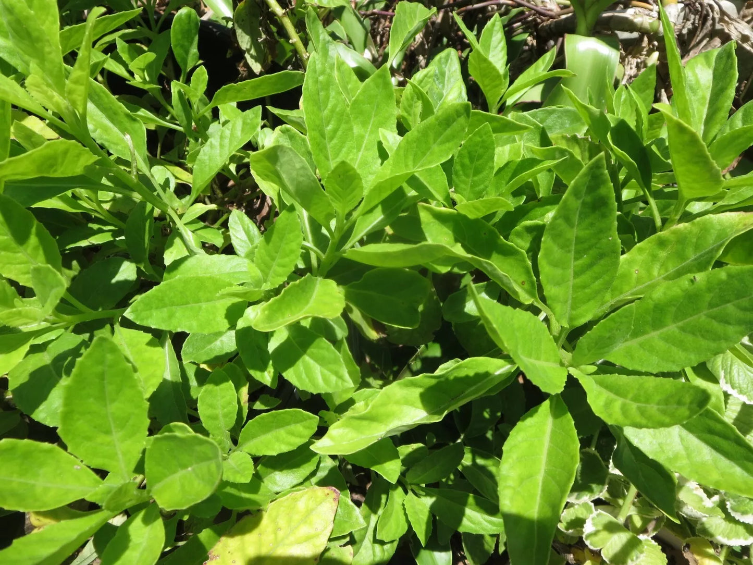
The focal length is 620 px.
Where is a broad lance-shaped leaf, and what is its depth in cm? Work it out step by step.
Position in the image: (414, 404)
Endpoints: (311, 447), (509, 363)
Size in the image = √((509 - 311)² + (447 - 363)²) = 215 px
Physical size ≈ 11.3 cm
Depth = focal length · physical size / size in the image = 620 · 11.3 / 215 = 32.6 cm
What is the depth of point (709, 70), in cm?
41.3
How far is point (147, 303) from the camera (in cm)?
32.8
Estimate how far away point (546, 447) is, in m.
0.32
